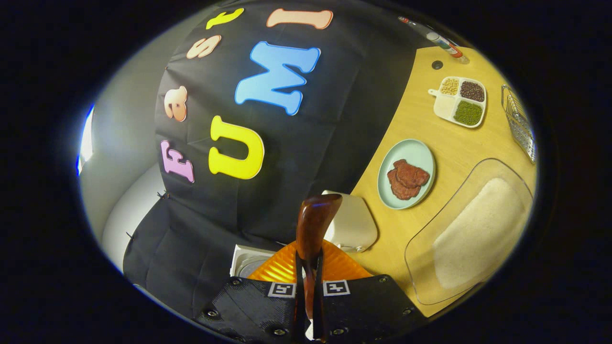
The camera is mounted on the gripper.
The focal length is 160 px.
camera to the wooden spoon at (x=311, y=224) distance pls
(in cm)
Looks like 9.3 cm.

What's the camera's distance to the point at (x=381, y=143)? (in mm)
About 547 mm.

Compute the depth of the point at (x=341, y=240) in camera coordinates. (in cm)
35.7 cm, roughly.

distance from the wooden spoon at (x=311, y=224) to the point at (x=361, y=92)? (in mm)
It's about 572 mm.

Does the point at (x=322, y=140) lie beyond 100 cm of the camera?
no

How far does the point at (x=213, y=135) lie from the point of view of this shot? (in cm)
60.2 cm.

